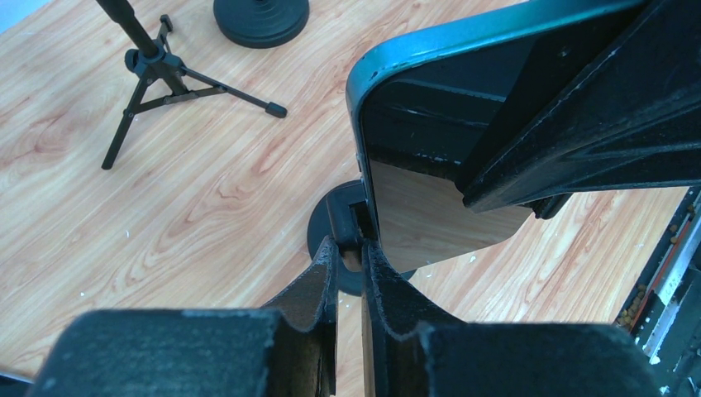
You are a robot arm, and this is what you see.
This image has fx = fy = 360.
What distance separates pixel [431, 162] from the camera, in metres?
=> 0.104 m.
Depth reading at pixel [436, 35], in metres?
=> 0.062 m.
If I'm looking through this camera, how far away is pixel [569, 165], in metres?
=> 0.093 m.
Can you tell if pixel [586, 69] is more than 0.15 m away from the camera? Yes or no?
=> No.
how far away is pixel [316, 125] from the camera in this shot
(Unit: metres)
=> 0.386 m.
